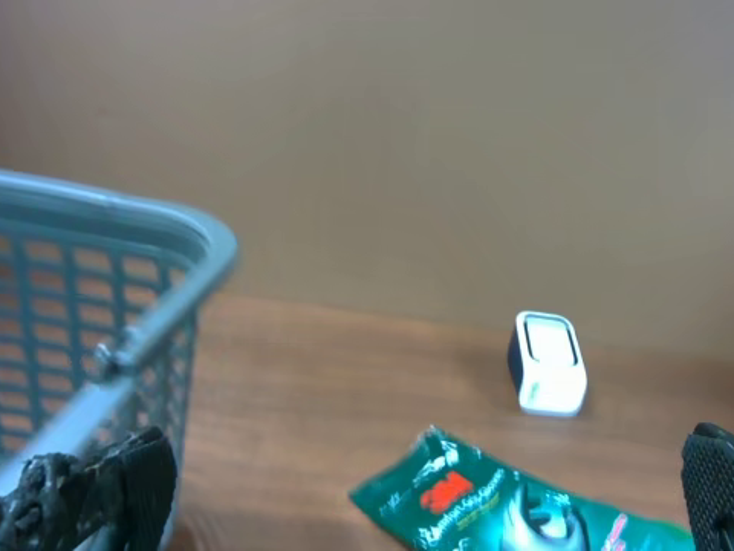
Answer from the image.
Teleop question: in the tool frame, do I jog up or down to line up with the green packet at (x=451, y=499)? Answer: Shift down.
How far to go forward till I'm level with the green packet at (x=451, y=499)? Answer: 26.7 cm or so.
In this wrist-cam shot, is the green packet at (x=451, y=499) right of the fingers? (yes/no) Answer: yes
